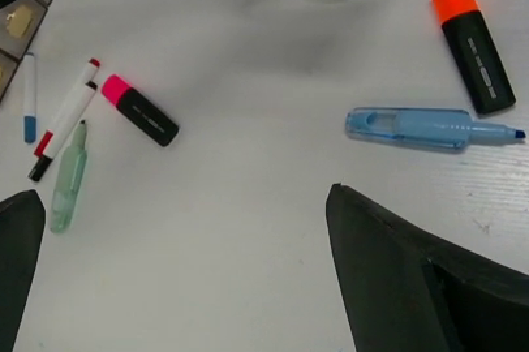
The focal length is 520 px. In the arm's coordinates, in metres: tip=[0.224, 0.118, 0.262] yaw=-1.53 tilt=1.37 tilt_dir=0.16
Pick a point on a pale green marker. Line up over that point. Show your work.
Pale green marker: at (73, 161)
Spot straight below the gripper: (384, 305)
Offset right in the image: about -0.274 m
Offset up in the image: about 0.159 m
Image right, in the arm's axes = (cos(yaw), sin(yaw)) = (cos(-1.53), sin(-1.53)) = (0.041, -0.999)
Image up, in the arm's axes = (-sin(yaw), cos(yaw)) = (0.999, 0.041)
Move = offset right * image right + offset up * image up = -0.274 * (0.041, -0.999) + 0.159 * (0.999, 0.041) = (0.148, 0.280) m
Target = tip + move = (0.224, 0.118) + (0.148, 0.280) = (0.372, 0.398) m
Length of the move = sqrt(0.148^2 + 0.280^2) = 0.317 m
Lined up already (within 0.02 m)? 0.317 >= 0.02, so no
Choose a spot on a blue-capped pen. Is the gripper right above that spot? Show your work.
Blue-capped pen: at (450, 129)
Spot straight below the gripper: (384, 305)
Offset right in the image: about 0.064 m
Offset up in the image: about 0.104 m
Image right, in the arm's axes = (cos(yaw), sin(yaw)) = (cos(-1.53), sin(-1.53)) = (0.041, -0.999)
Image up, in the arm's axes = (-sin(yaw), cos(yaw)) = (0.999, 0.041)
Move = offset right * image right + offset up * image up = 0.064 * (0.041, -0.999) + 0.104 * (0.999, 0.041) = (0.107, -0.060) m
Target = tip + move = (0.224, 0.118) + (0.107, -0.060) = (0.331, 0.058) m
Length of the move = sqrt(0.107^2 + (-0.060)^2) = 0.123 m
Lined up (within 0.02 m)? 0.123 >= 0.02, so no
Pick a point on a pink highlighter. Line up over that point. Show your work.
Pink highlighter: at (134, 106)
Spot straight below the gripper: (384, 305)
Offset right in the image: about -0.195 m
Offset up in the image: about 0.196 m
Image right, in the arm's axes = (cos(yaw), sin(yaw)) = (cos(-1.53), sin(-1.53)) = (0.041, -0.999)
Image up, in the arm's axes = (-sin(yaw), cos(yaw)) = (0.999, 0.041)
Move = offset right * image right + offset up * image up = -0.195 * (0.041, -0.999) + 0.196 * (0.999, 0.041) = (0.188, 0.203) m
Target = tip + move = (0.224, 0.118) + (0.188, 0.203) = (0.412, 0.321) m
Length of the move = sqrt(0.188^2 + 0.203^2) = 0.277 m
Lined up already (within 0.02 m)? 0.277 >= 0.02, so no
